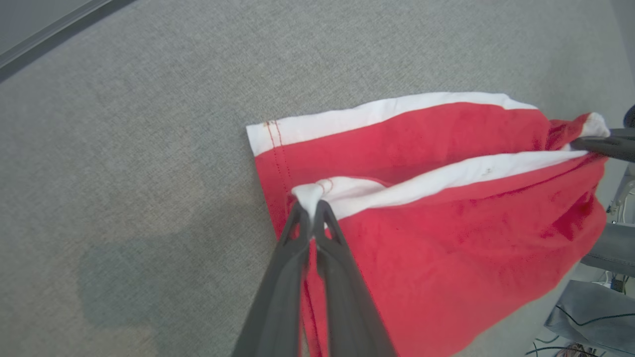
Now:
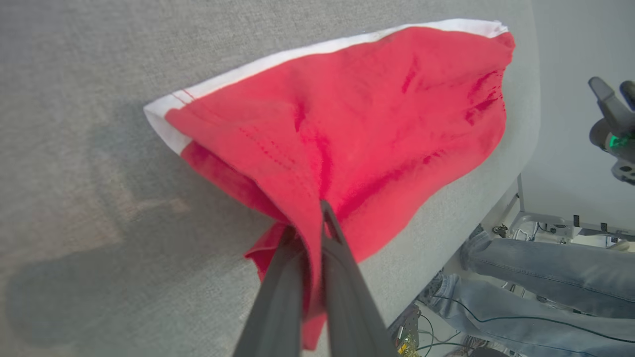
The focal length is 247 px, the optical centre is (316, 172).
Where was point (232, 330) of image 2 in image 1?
out of view
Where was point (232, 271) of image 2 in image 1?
out of view
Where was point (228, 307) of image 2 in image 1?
out of view
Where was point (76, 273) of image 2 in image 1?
out of view
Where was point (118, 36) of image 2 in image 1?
[164, 345]
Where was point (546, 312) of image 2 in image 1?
out of view
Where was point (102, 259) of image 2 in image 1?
out of view
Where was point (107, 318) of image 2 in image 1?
out of view
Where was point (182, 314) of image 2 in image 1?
out of view
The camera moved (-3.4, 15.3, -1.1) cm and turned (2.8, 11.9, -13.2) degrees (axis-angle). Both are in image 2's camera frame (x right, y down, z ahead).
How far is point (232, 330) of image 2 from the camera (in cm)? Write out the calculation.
Match in image 1: out of view, so can't triangulate
Depth by eye: about 16.8 cm
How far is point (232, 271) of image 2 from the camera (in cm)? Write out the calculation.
Match in image 1: out of view, so can't triangulate
Depth by eye: about 16.3 cm
